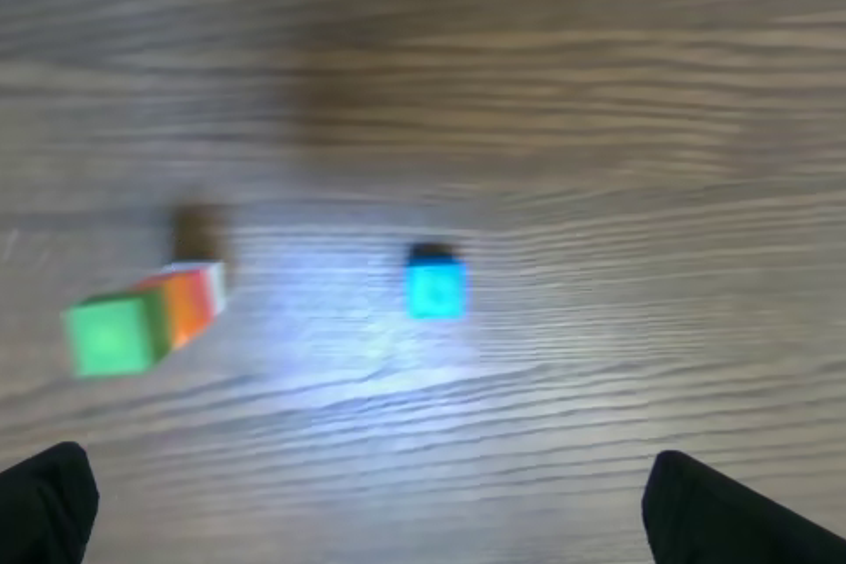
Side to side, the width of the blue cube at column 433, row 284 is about 2.6cm.
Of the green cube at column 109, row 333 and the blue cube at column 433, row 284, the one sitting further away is the blue cube.
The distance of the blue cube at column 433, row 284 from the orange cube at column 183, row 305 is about 11.2cm.
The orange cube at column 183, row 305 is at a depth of 23.7cm.
